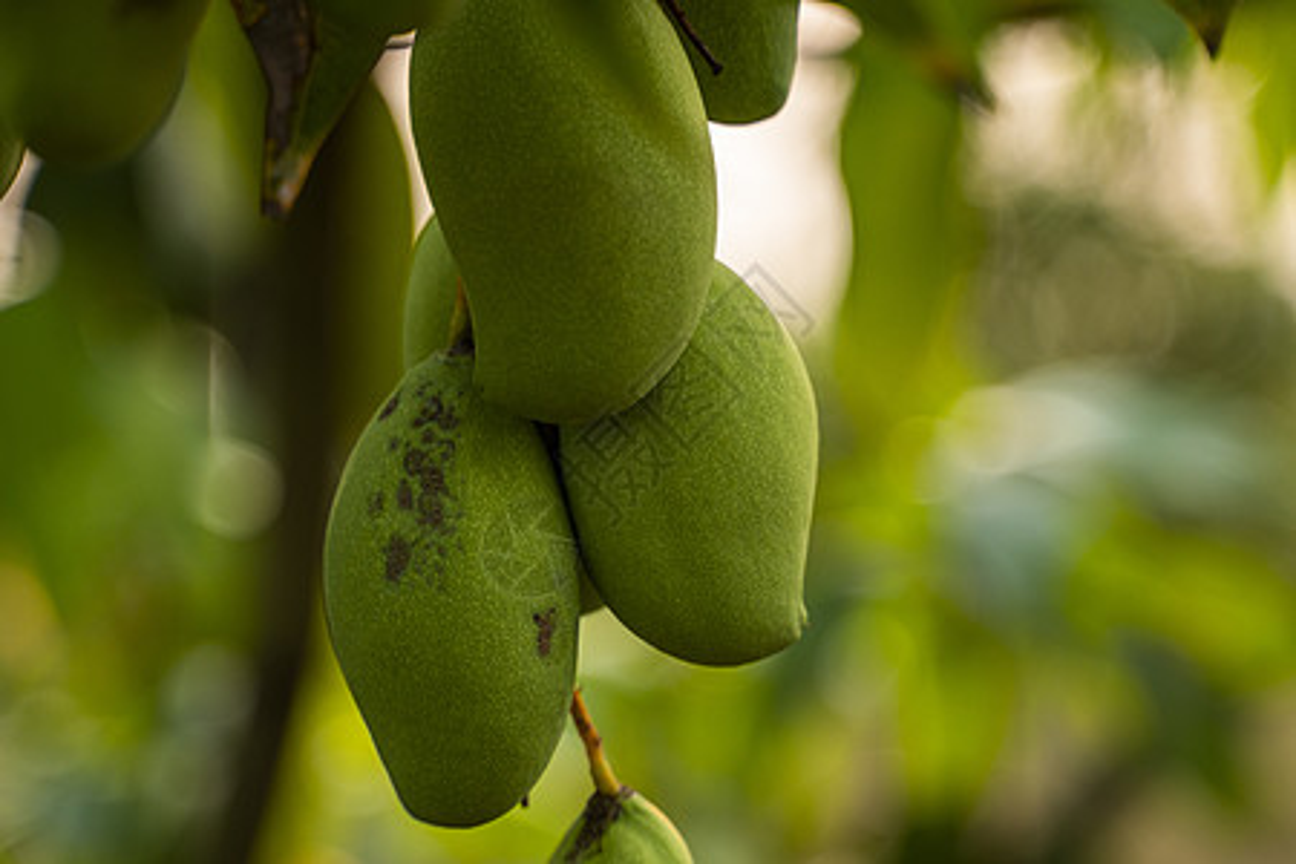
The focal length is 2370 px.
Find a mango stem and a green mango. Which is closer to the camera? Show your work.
Mango stem: pixel (594, 747), depth ≈ 60.8 cm
Green mango: pixel (456, 597), depth ≈ 55.1 cm
Comparison: 55.1 < 60.8
Answer: green mango
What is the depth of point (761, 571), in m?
0.582
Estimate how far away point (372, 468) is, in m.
0.570
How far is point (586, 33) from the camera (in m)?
0.531
